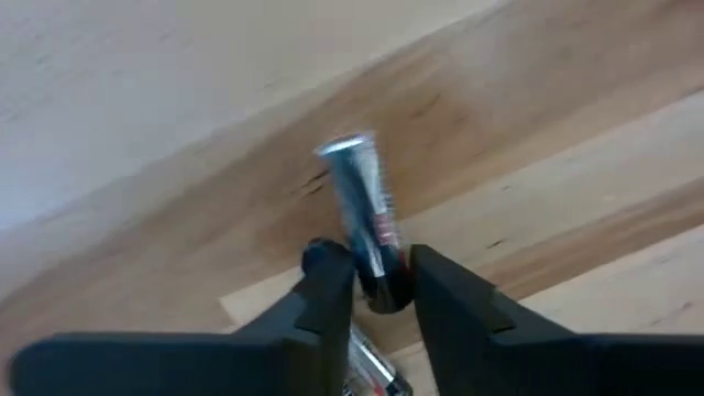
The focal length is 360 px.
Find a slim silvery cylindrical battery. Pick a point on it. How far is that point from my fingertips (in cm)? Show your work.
Where the fingertips would meet: pixel (387, 263), depth ≈ 11.0 cm
Slim silvery cylindrical battery: pixel (350, 155), depth ≈ 8.8 cm
Ahead = object depth − fingertip depth = 8.8 − 11.0 = -2.2 cm
Right of the fingertips ≈ -1.1 cm
Down from the fingertips ≈ -3.0 cm
Distance = √(ahead² + right² + down²) = √((-2.2)² + (-1.1)² + (-3.0)²) = 3.9 cm
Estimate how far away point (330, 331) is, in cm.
6.2
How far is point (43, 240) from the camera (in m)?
0.097
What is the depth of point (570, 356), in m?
0.042
